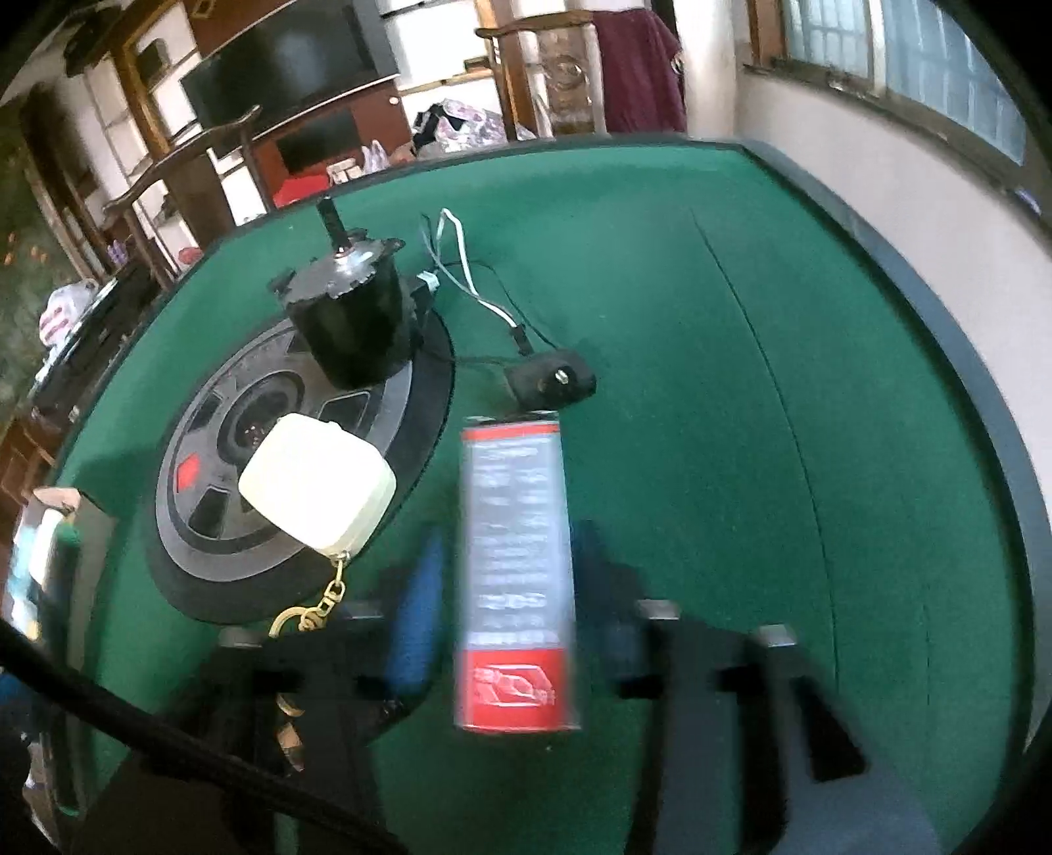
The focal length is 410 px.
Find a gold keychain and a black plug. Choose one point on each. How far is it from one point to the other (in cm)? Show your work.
Gold keychain: at (316, 487), depth ≈ 13.5 cm
Black plug: at (553, 382), depth ≈ 15.3 cm
Difference in the image plane ≈ 9.5 cm
Depth difference = 15.3 − 13.5 = 1.8 cm
Straight-line distance = √(difference in the image plane² + depth difference²) = √(9.5² + 1.8²) = 9.7 cm
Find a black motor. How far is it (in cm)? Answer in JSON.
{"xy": [349, 329], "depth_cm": 16.9}
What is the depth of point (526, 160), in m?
0.370
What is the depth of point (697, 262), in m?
0.207
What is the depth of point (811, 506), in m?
0.114
